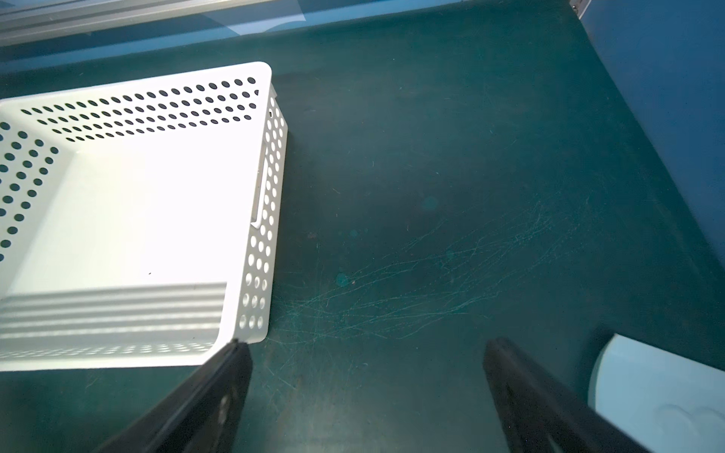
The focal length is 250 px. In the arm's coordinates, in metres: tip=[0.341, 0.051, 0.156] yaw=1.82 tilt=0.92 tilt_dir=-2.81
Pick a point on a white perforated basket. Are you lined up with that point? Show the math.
White perforated basket: pixel (142, 168)
Where the gripper would land, going straight down: (380, 356)
Error right in the image ≈ -0.307 m
Error up in the image ≈ 0.199 m
Image right, in the arm's axes = (cos(yaw), sin(yaw)) = (cos(1.82), sin(1.82)) = (-0.247, 0.969)
Image up, in the arm's axes = (-sin(yaw), cos(yaw)) = (-0.969, -0.247)
Move = error right · image right + error up · image up = -0.307 · (-0.247, 0.969) + 0.199 · (-0.969, -0.247) = (-0.117, -0.347) m
Target = tip + move = (0.341, 0.051) + (-0.117, -0.347) = (0.224, -0.296) m
Distance to move = √((-0.117)² + (-0.347)²) = 0.366 m
Lined up (within 0.02 m)? 0.366 ≥ 0.02, so no
